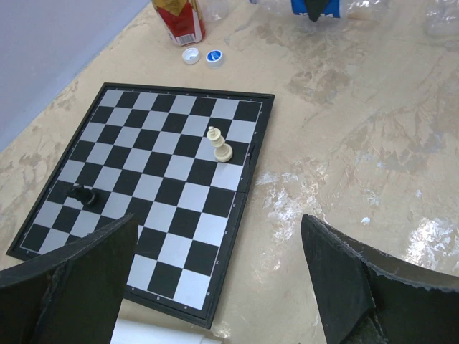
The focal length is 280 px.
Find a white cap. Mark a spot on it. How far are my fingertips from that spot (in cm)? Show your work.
Where the fingertips would meet: at (218, 220), depth ≈ 14.8 cm
White cap: at (214, 59), depth ≈ 47.8 cm
Ahead = object depth − fingertip depth = 47.8 − 14.8 = 33.0 cm
Right of the fingertips ≈ -2.6 cm
Down from the fingertips ≈ -22.2 cm
Total distance = √(ahead² + right² + down²) = √(33.0² + (-2.6)² + (-22.2)²) = 39.9 cm
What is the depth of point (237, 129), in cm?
39.6
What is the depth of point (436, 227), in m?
0.31
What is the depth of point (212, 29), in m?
0.54
